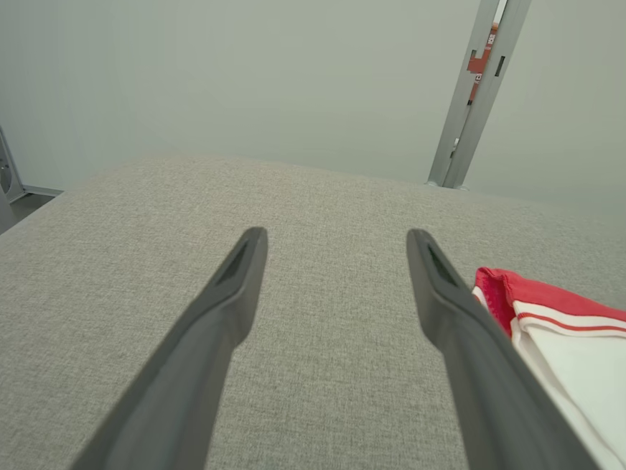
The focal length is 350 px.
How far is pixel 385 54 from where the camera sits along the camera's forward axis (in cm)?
60.4

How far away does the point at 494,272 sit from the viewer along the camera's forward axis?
24.8 cm

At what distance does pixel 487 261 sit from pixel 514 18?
502 millimetres

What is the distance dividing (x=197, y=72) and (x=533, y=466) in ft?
2.448

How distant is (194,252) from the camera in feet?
0.902

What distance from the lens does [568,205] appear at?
0.726 m

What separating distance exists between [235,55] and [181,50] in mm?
103

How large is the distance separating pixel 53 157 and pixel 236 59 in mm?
510

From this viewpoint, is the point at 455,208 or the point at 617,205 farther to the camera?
the point at 617,205

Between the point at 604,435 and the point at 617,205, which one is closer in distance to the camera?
the point at 604,435

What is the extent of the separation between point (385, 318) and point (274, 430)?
99 millimetres

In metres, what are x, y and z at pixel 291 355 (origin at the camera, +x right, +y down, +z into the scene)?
(-0.012, 0.071, 0.209)

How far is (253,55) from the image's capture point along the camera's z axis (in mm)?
631

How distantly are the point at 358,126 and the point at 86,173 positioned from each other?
0.639 metres

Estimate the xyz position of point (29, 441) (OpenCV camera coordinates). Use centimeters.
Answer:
(-13.4, 9.8, 16.5)

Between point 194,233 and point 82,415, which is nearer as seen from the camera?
point 82,415

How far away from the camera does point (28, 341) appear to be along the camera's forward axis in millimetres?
207

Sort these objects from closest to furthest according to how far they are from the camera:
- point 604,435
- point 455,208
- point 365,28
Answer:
point 604,435 → point 455,208 → point 365,28

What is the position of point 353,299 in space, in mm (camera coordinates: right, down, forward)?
(29, 45, 247)

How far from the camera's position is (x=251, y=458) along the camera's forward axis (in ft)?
0.549

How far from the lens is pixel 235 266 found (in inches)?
3.54

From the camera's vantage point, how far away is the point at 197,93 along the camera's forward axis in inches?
26.89

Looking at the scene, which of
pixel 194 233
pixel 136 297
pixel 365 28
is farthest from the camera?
pixel 365 28
